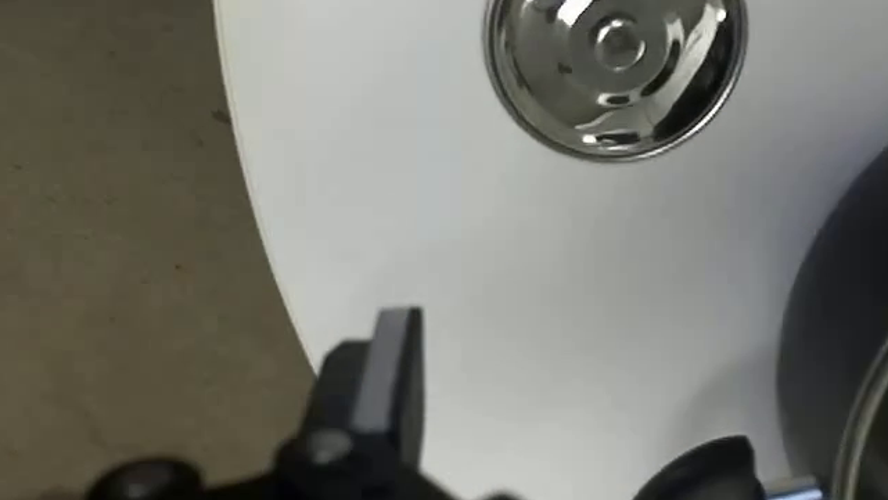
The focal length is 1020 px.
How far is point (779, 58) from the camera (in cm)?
37.4
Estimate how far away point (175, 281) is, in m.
1.27
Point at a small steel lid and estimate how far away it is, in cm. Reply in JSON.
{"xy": [613, 4], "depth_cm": 36.5}
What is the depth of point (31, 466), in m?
1.39
